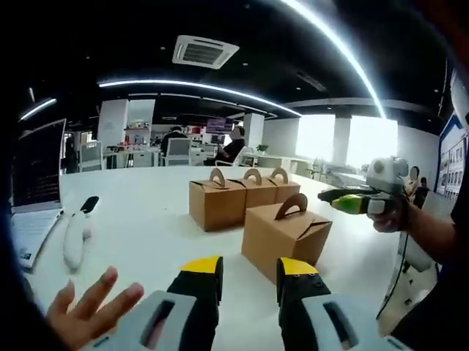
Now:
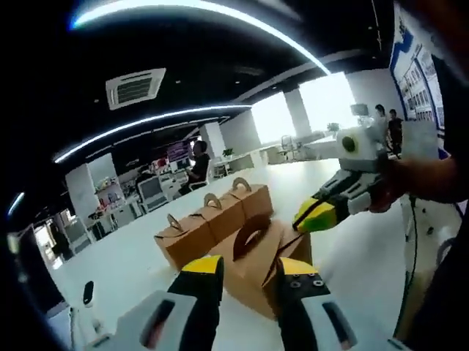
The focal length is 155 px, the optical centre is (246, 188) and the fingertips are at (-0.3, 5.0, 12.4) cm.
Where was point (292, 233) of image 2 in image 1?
[323, 219]
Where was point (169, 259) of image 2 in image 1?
[195, 207]
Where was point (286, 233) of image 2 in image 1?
[318, 218]
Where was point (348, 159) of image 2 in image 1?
[373, 178]
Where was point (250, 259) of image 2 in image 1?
[287, 224]
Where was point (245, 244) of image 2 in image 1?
[285, 213]
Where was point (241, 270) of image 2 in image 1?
[280, 227]
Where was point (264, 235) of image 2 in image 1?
[300, 215]
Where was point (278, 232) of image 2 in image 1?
[310, 216]
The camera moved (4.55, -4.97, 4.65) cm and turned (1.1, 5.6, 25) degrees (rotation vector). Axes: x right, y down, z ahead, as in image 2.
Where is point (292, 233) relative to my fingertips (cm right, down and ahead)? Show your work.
Same point in image 1: (323, 219)
Lens distortion: too large to triangulate
Estimated depth ≈ 16.6 cm
Right of the camera ≈ 5.3 cm
Down from the camera ≈ 5.1 cm
Offset = (right, down, depth) − fingertips = (5.3, 5.1, 16.6) − (-0.3, 5.0, 12.4) = (5.6, 0.1, 4.2) cm
Between the fingers? no
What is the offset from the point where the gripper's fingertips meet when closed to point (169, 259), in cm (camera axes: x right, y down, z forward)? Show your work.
Same point in image 1: (195, 207)
Lens distortion: too large to triangulate
Estimated depth ≈ 25.3 cm
Right of the camera ≈ -15.1 cm
Down from the camera ≈ 14.0 cm
Offset = (right, down, depth) − fingertips = (-15.1, 14.0, 25.3) − (-0.3, 5.0, 12.4) = (-14.8, 9.0, 12.9) cm
Between the fingers? no
